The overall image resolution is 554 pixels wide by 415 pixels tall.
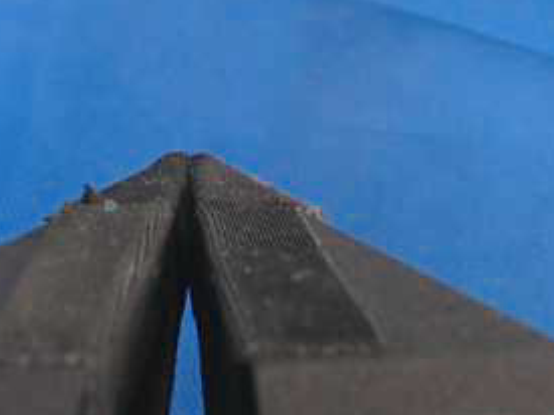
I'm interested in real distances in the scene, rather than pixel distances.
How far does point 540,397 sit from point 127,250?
1.72 inches

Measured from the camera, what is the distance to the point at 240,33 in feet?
0.886

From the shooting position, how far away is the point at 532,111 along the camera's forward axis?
0.880ft

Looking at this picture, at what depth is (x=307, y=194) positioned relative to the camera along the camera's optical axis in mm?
252

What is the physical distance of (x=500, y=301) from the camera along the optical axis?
0.244 meters

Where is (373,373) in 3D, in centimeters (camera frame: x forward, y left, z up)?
(7.6, -0.6, -1.0)

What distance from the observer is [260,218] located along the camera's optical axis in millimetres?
121

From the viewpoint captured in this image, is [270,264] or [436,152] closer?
[270,264]

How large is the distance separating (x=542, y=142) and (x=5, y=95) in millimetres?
109

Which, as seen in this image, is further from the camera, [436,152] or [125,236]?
[436,152]

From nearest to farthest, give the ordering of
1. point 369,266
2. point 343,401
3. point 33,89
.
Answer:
point 343,401 < point 369,266 < point 33,89

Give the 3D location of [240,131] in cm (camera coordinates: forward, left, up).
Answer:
(25.7, 0.7, 1.5)

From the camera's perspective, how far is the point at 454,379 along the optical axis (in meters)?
0.076

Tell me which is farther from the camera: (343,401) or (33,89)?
(33,89)

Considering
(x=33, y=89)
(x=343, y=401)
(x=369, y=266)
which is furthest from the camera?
(x=33, y=89)

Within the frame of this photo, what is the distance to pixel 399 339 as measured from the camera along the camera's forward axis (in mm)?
83

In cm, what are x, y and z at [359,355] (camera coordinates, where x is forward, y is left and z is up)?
(8.0, -0.5, -0.9)

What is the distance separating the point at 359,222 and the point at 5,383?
179 mm

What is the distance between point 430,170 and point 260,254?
15.4 cm

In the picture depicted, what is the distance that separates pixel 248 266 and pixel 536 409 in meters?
0.035

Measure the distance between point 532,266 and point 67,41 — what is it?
4.09 inches

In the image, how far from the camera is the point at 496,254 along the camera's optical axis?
0.818 ft

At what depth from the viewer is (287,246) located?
0.359 ft
